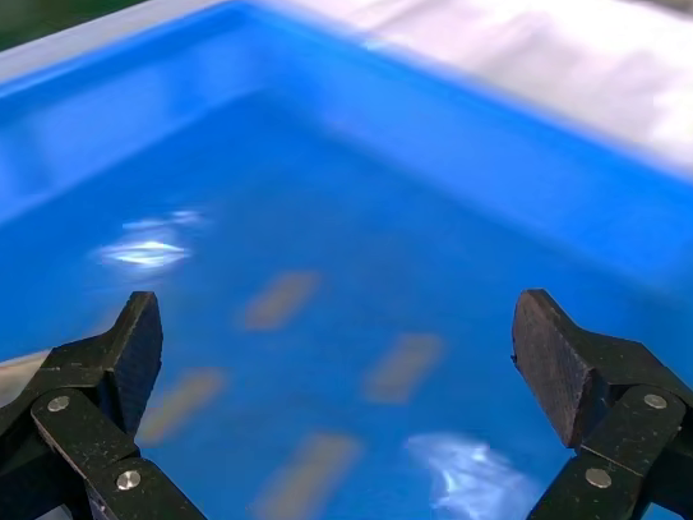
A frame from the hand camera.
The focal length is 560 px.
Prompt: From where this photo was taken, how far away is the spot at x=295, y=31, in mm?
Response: 380 millimetres

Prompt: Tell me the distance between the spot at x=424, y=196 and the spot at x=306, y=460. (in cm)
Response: 19.4 centimetres

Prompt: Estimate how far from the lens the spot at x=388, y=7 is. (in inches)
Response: 21.2 inches

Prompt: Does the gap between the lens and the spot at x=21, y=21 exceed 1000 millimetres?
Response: yes

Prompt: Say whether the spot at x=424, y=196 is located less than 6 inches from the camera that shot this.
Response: no

